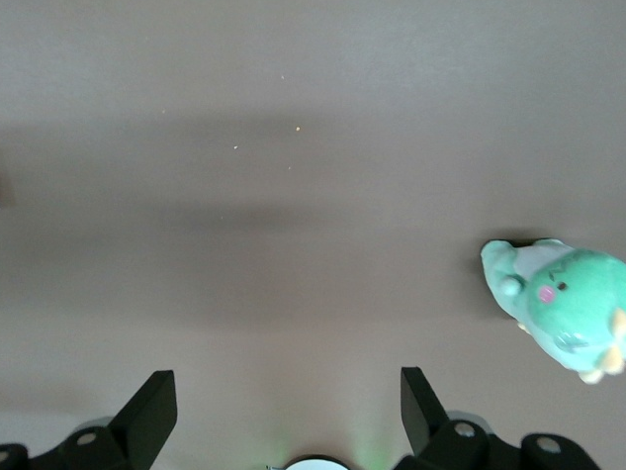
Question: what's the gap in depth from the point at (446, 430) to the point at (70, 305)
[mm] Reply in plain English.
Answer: In this image, the point at (70, 305) is behind the point at (446, 430) by roughly 488 millimeters.

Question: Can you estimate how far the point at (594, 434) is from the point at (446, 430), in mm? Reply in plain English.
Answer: The Euclidean distance from the point at (446, 430) to the point at (594, 434) measures 714 millimeters.

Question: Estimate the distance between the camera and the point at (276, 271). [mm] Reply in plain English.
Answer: From the viewpoint of this photo, the point at (276, 271) is 544 millimeters away.

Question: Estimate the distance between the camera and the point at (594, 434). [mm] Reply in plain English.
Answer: The camera sees the point at (594, 434) at a depth of 614 millimeters.

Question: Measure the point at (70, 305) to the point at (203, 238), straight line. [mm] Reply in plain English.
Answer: Straight-line distance, the point at (70, 305) to the point at (203, 238): 254 millimeters.

